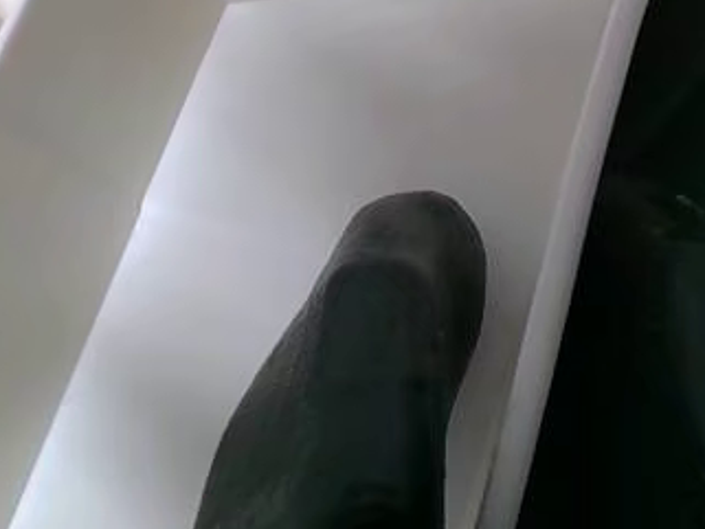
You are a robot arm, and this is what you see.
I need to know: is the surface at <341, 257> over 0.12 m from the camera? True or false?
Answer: false
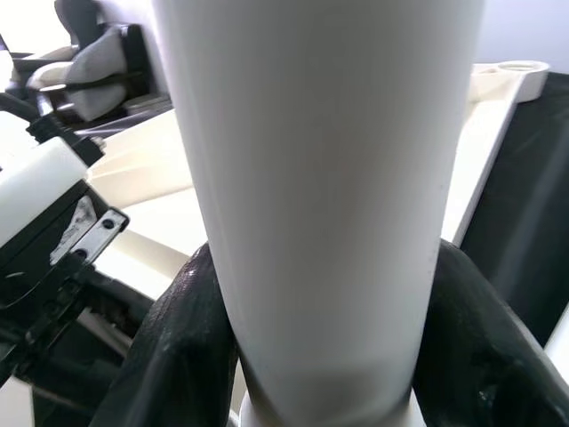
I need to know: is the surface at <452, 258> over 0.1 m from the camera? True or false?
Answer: false
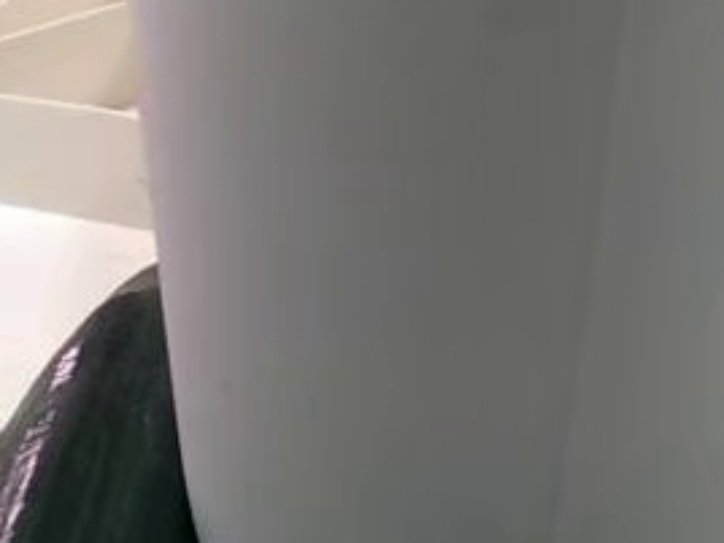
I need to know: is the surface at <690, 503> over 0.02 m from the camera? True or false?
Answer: true
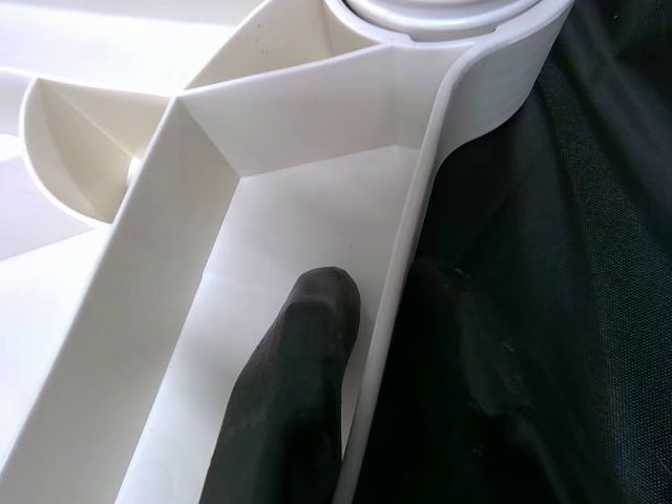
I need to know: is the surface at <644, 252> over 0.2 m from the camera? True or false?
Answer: false
